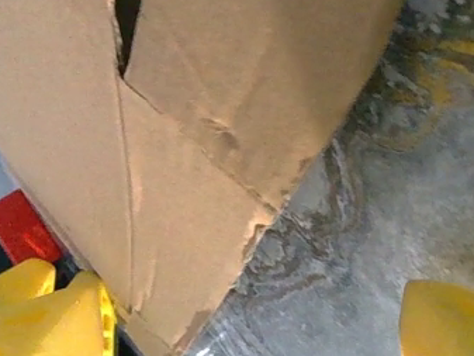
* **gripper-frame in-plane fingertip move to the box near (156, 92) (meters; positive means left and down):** 0.021, -0.021
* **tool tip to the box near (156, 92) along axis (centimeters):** 4.6
